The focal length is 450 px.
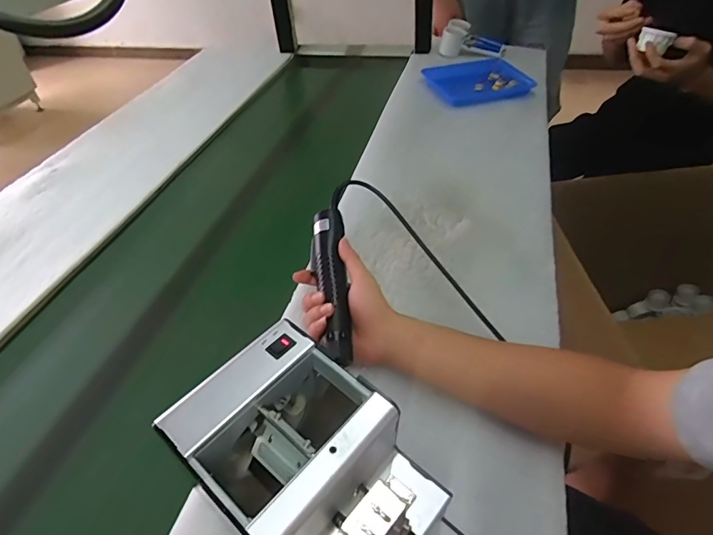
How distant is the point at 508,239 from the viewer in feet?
2.131

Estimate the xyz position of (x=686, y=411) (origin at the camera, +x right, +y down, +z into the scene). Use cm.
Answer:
(24.4, 10.7, 33.8)

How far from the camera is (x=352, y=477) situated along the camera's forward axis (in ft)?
1.155

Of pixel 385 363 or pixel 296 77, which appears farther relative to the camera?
pixel 296 77

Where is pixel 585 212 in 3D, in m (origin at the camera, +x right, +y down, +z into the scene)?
(0.498, -0.119, 0.995)

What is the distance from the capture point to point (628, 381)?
1.354 feet

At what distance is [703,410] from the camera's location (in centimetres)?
32.5

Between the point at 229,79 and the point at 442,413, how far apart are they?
104.6cm

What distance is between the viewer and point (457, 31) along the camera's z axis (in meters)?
1.098

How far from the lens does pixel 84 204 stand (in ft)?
2.541

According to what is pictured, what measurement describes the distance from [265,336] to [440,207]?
418 mm

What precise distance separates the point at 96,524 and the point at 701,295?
4.251ft

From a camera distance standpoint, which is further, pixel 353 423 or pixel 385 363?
pixel 385 363

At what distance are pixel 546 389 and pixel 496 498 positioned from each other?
0.112 meters

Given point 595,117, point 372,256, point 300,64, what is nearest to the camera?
point 372,256

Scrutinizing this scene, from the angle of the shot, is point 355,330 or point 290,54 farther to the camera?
point 290,54

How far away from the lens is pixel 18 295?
0.621 meters

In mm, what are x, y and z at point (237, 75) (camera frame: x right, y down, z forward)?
(-313, -504, 1184)

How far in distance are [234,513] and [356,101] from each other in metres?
1.161

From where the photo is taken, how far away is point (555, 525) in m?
0.394

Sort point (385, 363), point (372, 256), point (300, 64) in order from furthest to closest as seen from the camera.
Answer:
1. point (300, 64)
2. point (372, 256)
3. point (385, 363)

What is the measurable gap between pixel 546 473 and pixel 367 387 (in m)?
0.216

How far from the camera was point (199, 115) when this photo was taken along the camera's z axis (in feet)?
3.788
